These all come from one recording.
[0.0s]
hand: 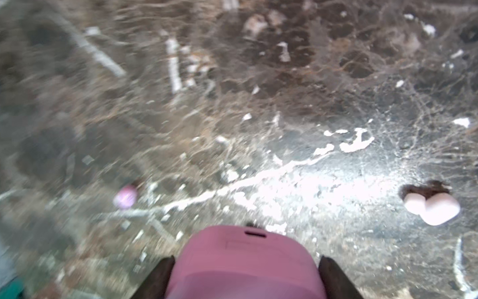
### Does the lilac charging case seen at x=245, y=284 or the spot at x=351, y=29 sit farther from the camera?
spot at x=351, y=29

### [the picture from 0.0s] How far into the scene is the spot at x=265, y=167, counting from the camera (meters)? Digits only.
0.183

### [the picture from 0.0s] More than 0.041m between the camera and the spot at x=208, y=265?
Yes.

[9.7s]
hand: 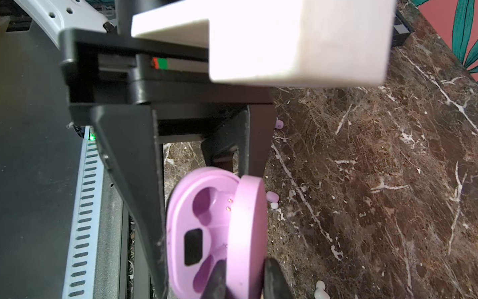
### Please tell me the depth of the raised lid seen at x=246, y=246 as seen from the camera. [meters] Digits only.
0.077

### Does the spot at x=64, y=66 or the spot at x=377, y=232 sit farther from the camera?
spot at x=377, y=232

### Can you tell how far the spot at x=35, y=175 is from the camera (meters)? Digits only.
0.365

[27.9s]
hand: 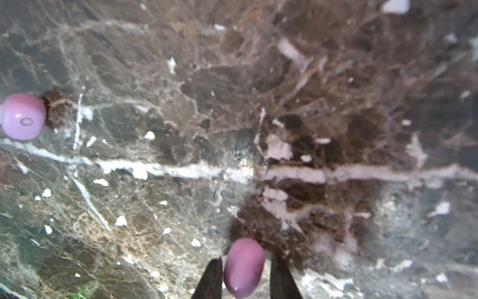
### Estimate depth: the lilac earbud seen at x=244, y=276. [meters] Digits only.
0.087

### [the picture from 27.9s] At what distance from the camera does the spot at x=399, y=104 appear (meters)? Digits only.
0.065

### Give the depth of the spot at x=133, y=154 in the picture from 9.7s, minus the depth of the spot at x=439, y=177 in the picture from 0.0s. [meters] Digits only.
-0.057

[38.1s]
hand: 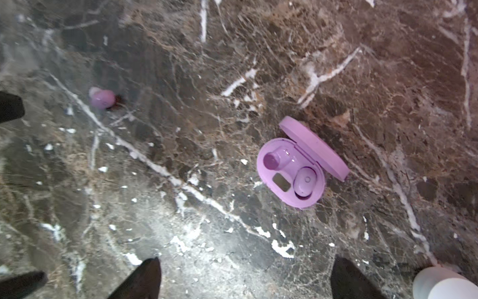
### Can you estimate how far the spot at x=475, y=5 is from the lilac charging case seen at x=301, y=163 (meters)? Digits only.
0.193

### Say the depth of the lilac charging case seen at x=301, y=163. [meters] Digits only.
0.182

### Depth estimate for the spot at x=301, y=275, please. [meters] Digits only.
0.197

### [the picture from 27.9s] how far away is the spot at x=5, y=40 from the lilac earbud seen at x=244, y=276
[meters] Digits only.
0.145

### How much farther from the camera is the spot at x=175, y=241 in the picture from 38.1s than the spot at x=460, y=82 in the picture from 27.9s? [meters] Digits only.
0.159

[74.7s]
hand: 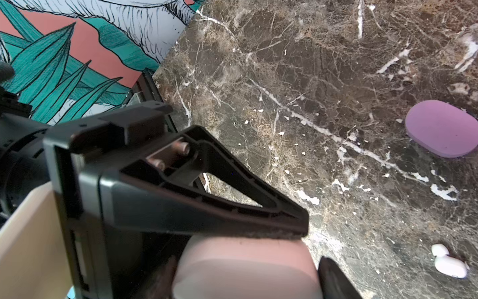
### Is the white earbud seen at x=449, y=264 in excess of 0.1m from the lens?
Yes.

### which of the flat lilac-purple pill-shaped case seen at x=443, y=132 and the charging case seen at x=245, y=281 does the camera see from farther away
flat lilac-purple pill-shaped case

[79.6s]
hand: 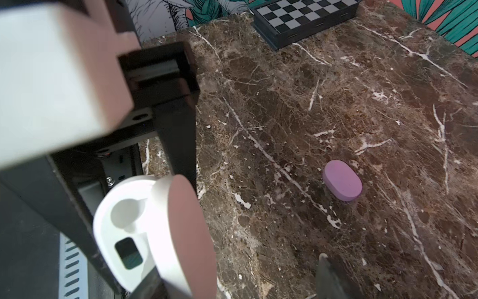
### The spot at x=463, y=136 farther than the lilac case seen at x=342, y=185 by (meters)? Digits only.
0.050

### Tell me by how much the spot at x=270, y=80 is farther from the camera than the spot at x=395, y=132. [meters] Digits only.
0.087

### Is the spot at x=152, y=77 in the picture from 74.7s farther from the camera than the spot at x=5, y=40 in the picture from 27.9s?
Yes.

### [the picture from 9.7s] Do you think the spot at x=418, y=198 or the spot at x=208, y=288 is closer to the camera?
spot at x=208, y=288

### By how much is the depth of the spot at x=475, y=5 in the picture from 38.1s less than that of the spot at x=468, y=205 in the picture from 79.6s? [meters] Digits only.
0.140

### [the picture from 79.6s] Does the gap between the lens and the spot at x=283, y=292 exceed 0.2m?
Yes.

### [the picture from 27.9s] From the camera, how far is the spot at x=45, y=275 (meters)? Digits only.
0.181

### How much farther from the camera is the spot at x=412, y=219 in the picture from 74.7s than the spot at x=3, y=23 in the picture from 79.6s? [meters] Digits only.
0.196

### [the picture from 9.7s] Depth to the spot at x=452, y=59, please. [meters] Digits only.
0.532

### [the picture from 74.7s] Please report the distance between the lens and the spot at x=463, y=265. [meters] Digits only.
0.195

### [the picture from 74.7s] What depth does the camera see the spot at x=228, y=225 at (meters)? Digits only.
0.087

